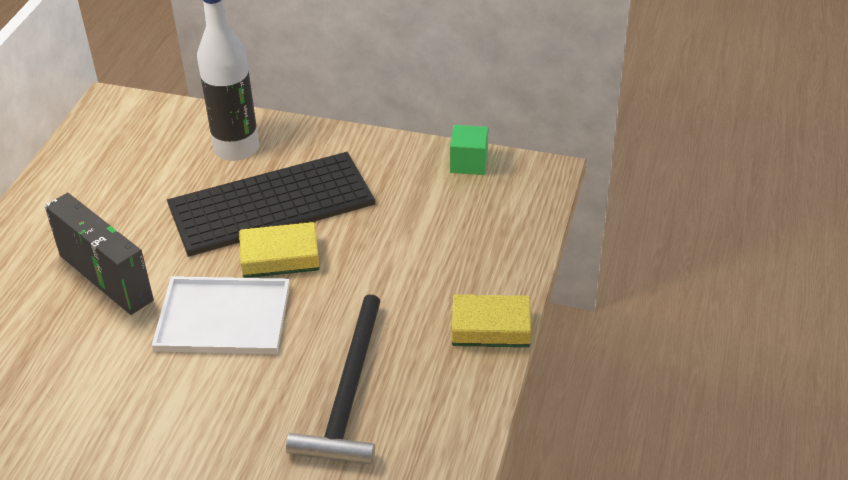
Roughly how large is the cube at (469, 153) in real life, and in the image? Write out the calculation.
Physical span ≈ 7.5 cm
Endpoints: (469, 126), (469, 173)
Span in the image = 173 - 126 = 47 px
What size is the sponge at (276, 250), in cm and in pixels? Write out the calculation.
Physical span ≈ 11.1 cm
Endpoints: (240, 254), (316, 246)
Span in the image = √((316 - 240)² + (254 - 246)²) = 76 px
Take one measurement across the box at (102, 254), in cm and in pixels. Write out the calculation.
Physical span ≈ 20.6 cm
Endpoints: (44, 205), (152, 296)
Span in the image = √((152 - 44)² + (296 - 205)²) = 141 px
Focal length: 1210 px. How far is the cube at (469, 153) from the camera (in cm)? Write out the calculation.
Distance = focal length × physical span / span in the image = 1210 × 7.5 / 47 = 193.1 cm
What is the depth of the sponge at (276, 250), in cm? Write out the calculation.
Distance = focal length × physical span / span in the image = 1210 × 11.1 / 76 = 176.7 cm
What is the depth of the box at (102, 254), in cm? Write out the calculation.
Distance = focal length × physical span / span in the image = 1210 × 20.6 / 141 = 176.8 cm
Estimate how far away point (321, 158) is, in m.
1.96
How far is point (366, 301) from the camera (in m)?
1.71
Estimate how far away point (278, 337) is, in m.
1.68
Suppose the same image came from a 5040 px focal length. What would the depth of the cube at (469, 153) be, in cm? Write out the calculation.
Distance = focal length × physical span / span in the image = 5040 × 7.5 / 47 = 804.3 cm
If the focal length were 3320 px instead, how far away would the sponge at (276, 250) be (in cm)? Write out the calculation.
Distance = focal length × physical span / span in the image = 3320 × 11.1 / 76 = 484.9 cm
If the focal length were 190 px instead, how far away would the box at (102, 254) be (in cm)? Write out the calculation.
Distance = focal length × physical span / span in the image = 190 × 20.6 / 141 = 27.8 cm
